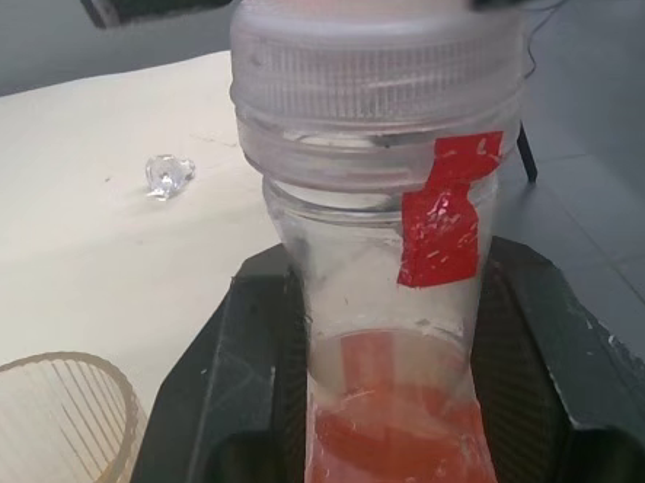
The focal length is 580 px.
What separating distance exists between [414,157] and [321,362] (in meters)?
0.037

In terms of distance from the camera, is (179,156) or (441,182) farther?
(179,156)

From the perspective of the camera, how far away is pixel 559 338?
6.4cm

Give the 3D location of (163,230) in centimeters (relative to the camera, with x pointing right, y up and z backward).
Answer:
(-10.7, 0.8, -39.1)

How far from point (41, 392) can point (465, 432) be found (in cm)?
15.1

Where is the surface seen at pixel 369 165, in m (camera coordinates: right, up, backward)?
(0.005, 0.009, -0.063)

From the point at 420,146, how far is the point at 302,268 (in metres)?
0.025

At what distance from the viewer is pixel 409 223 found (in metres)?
0.067

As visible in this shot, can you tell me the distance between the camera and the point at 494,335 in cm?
7.6

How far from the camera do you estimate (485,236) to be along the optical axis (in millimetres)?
71

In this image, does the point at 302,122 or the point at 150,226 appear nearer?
the point at 302,122

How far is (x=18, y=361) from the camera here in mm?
184

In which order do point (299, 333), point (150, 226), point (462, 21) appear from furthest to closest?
point (150, 226), point (299, 333), point (462, 21)

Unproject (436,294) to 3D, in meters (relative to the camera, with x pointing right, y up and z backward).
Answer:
(0.015, -0.007, -0.074)

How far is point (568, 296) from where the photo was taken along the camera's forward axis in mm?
69

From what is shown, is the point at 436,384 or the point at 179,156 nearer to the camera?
the point at 436,384

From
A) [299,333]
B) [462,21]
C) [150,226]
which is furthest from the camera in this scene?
[150,226]

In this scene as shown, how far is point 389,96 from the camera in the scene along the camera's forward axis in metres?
0.059

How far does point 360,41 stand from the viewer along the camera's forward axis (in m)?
0.057

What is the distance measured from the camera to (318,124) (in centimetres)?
6.2

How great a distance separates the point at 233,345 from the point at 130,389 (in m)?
0.113
